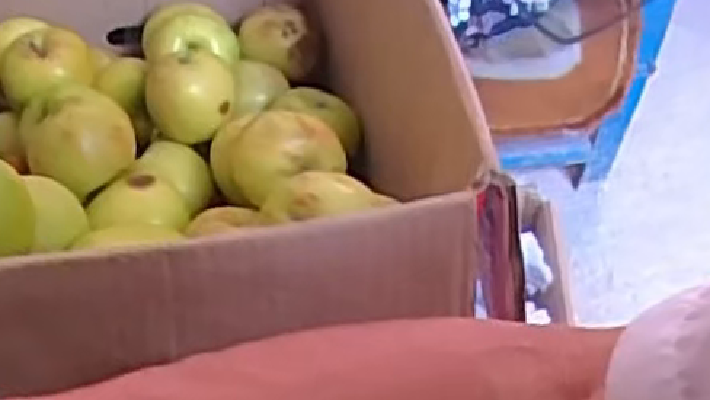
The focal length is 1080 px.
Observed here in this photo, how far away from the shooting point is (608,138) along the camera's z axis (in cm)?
120.3

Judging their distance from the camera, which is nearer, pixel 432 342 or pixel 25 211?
pixel 432 342

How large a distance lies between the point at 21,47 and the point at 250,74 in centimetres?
15.8

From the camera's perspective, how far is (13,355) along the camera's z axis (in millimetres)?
432

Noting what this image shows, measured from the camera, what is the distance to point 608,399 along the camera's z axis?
316mm

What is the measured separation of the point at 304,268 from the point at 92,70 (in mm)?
347

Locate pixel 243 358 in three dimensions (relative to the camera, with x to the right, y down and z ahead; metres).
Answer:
(-0.034, 0.047, 0.328)

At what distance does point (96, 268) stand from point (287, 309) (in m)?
0.083

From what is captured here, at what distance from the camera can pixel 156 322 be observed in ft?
1.437

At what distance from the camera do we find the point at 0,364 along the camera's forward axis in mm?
433

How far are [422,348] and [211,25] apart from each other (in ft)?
1.418

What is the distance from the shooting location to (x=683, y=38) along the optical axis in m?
1.482

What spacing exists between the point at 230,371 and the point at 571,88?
0.758 metres

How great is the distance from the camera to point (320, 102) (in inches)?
28.18

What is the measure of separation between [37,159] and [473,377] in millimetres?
360

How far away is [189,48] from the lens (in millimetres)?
688

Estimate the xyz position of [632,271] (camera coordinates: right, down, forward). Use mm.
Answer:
(282, 71, 1147)

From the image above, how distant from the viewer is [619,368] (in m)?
0.319

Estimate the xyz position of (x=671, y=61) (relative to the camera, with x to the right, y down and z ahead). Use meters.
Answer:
(0.407, -0.180, 1.430)

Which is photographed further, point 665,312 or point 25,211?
point 25,211
